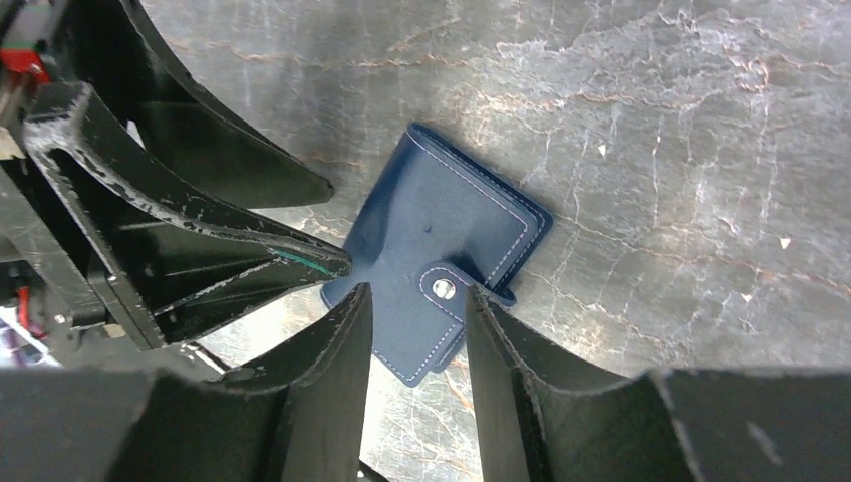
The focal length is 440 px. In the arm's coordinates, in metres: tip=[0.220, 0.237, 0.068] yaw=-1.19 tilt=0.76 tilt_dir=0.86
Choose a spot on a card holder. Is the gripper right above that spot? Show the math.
Card holder: pixel (451, 230)
Where the gripper would land: (463, 258)
Offset right in the picture ≈ -0.006 m
Offset up in the picture ≈ 0.012 m
Picture right, in the arm's axes = (cos(yaw), sin(yaw)) = (cos(-1.19), sin(-1.19)) = (0.372, -0.928)
Picture up, in the arm's axes = (-sin(yaw), cos(yaw)) = (0.928, 0.372)
Move = offset right × picture right + offset up × picture up = -0.006 × (0.372, -0.928) + 0.012 × (0.928, 0.372) = (0.009, 0.010) m
Target = tip + move = (0.220, 0.237) + (0.009, 0.010) = (0.229, 0.247) m
Distance to move = √(0.009² + 0.010²) = 0.013 m
Lined up (within 0.02 m)? 0.013 < 0.02, so yes
